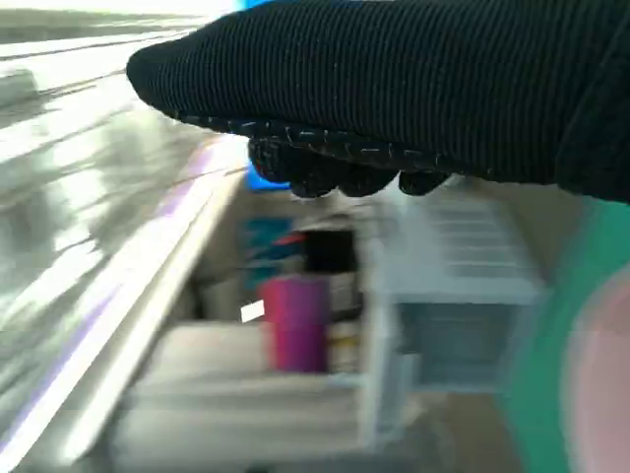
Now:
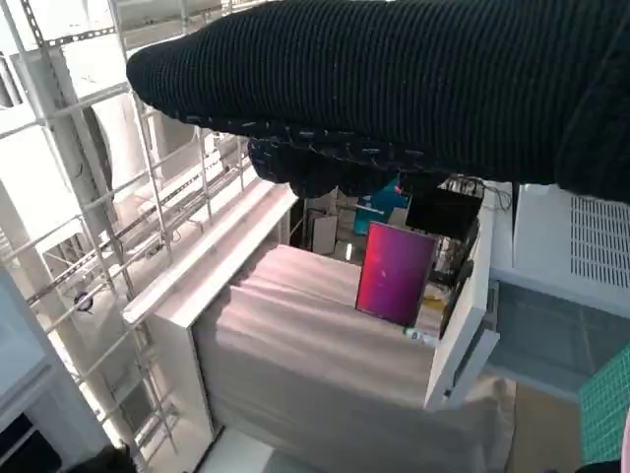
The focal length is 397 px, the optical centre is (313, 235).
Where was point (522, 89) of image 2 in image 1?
on the gripper
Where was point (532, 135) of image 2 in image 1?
on the gripper
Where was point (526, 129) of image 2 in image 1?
on the gripper
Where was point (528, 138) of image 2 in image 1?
on the gripper
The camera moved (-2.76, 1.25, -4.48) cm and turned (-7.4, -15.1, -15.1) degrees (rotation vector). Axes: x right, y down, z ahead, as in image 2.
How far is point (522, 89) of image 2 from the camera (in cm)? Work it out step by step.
In image 1: it moves with the camera, so can't triangulate
Depth by eye ≈ 5.9 cm
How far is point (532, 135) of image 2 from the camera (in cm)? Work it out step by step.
In image 1: it moves with the camera, so can't triangulate
Depth by eye ≈ 6.0 cm
